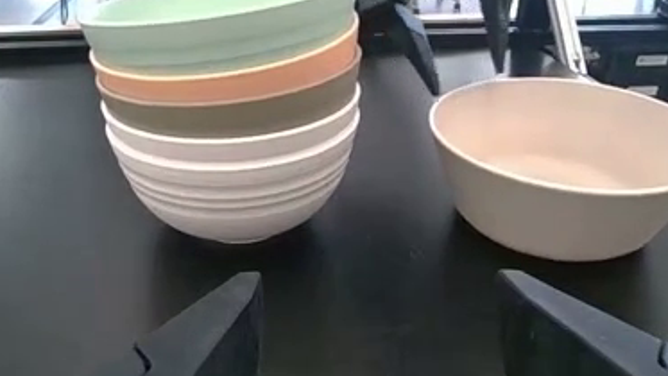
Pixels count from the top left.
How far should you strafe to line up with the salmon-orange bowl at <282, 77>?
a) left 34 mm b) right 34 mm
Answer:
a
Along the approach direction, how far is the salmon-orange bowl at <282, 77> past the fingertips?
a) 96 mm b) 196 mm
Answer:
b
